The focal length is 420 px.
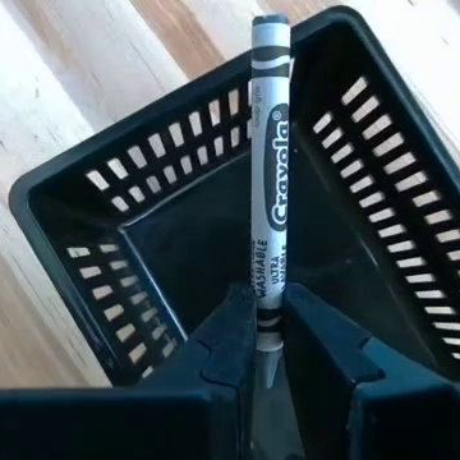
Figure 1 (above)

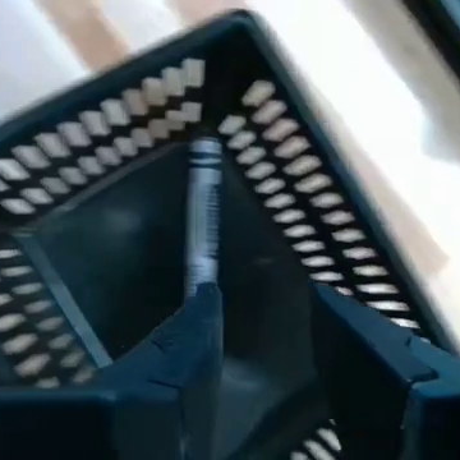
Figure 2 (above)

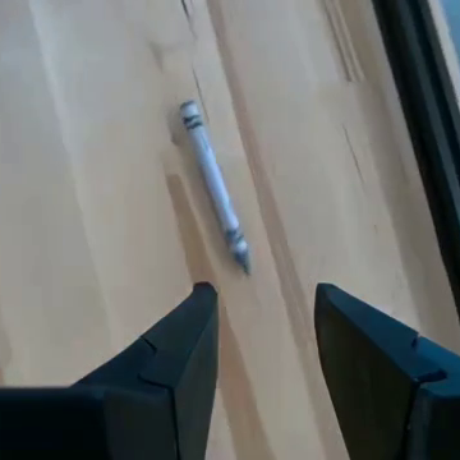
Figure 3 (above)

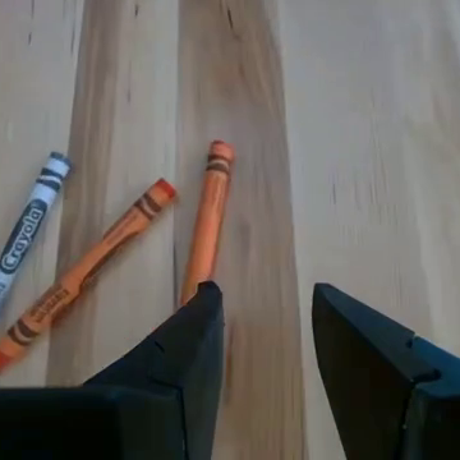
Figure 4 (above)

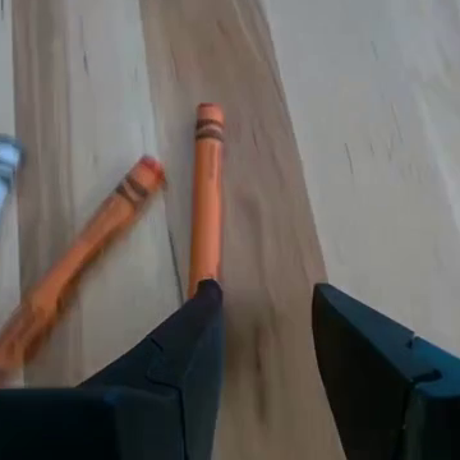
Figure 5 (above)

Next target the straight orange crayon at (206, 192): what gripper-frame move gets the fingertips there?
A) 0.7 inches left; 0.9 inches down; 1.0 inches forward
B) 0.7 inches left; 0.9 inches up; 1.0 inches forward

B

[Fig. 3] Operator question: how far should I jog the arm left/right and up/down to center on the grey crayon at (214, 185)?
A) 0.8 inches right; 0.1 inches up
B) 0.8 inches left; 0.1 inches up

B

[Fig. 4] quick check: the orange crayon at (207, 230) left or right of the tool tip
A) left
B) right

A

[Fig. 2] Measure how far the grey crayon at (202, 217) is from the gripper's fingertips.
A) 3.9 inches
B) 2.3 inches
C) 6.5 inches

B

